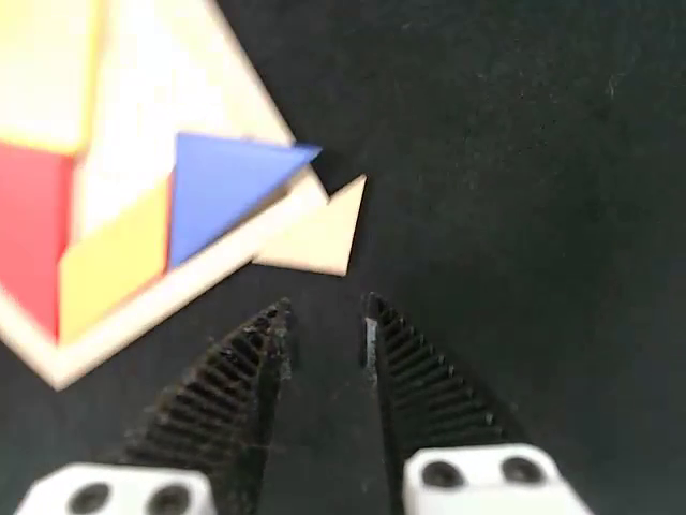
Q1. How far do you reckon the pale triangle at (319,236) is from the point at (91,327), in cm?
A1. approx. 8.9 cm

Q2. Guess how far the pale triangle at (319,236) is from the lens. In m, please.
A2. approx. 0.180 m

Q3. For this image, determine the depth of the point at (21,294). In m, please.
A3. approx. 0.170 m

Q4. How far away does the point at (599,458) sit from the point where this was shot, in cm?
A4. approx. 25.1 cm

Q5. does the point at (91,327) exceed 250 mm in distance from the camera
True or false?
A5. false

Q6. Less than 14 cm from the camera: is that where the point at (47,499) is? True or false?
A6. true

